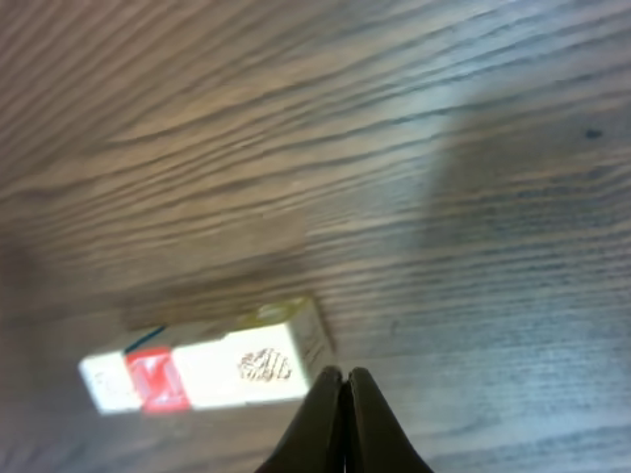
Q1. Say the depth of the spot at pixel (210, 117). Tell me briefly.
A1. From the lens, the spot at pixel (210, 117) is about 185 millimeters away.

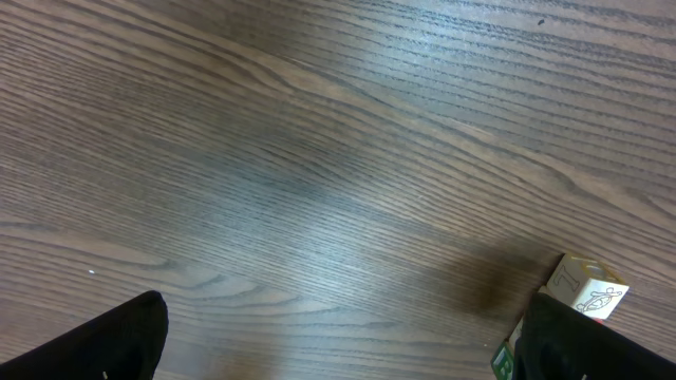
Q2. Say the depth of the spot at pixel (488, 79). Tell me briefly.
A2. From the lens, the spot at pixel (488, 79) is about 201 millimeters away.

